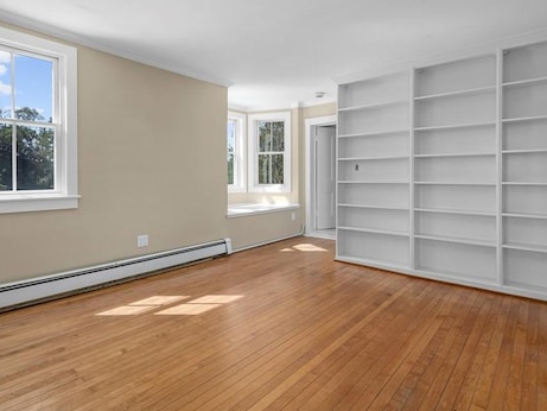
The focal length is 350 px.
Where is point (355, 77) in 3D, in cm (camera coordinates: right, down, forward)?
(111, -175, 482)

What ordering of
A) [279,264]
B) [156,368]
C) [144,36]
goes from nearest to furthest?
[156,368], [144,36], [279,264]

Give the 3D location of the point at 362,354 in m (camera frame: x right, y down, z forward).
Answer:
(0.60, 1.00, 2.48)

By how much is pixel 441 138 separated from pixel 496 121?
612mm

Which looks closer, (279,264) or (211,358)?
(211,358)

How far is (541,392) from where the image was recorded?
2121mm

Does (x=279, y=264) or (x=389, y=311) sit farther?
(x=279, y=264)

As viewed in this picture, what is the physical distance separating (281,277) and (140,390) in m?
2.44

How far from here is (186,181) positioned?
476 cm

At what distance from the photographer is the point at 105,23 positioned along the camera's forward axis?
124 inches

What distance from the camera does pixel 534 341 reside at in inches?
109

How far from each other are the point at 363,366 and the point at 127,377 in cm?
146

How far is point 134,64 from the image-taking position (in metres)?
4.00

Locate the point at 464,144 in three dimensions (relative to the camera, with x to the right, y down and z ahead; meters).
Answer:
(2.17, -0.71, 4.13)

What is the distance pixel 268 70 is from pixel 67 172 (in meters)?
2.83

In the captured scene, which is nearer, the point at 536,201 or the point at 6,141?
the point at 6,141

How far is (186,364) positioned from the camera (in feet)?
7.52

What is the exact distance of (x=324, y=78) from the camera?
16.9ft

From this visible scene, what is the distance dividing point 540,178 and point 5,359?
4.82 meters

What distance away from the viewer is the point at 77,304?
3.26 m

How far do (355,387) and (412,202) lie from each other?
2833 mm

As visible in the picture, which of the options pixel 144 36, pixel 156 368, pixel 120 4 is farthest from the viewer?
pixel 144 36

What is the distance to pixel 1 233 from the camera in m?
3.02
